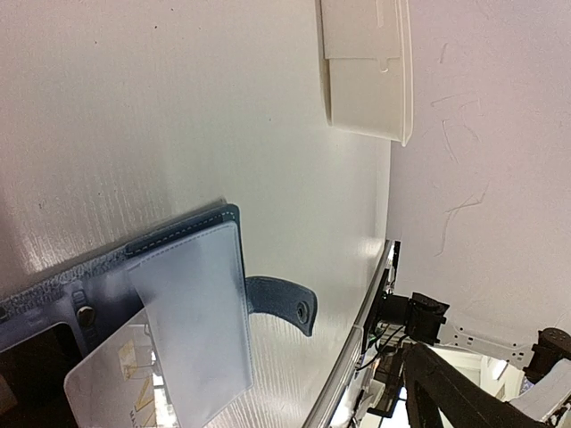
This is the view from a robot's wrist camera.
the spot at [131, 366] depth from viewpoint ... 80 millimeters
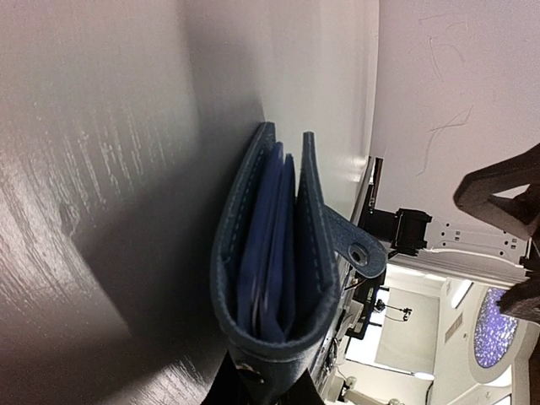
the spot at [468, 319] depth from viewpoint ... 3055 millimeters
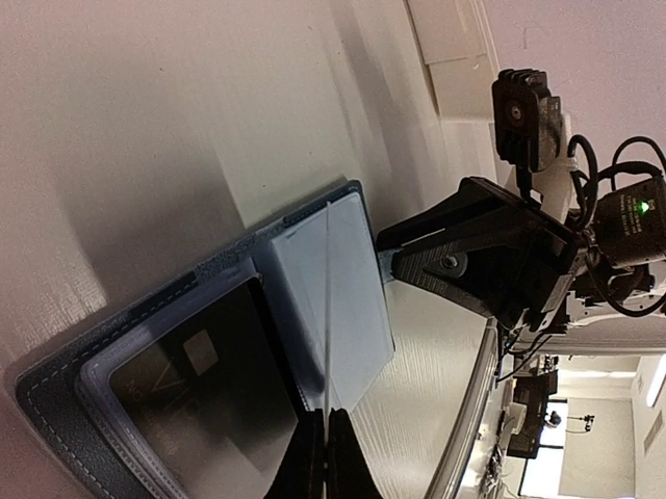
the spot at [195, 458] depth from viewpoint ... 88 millimeters
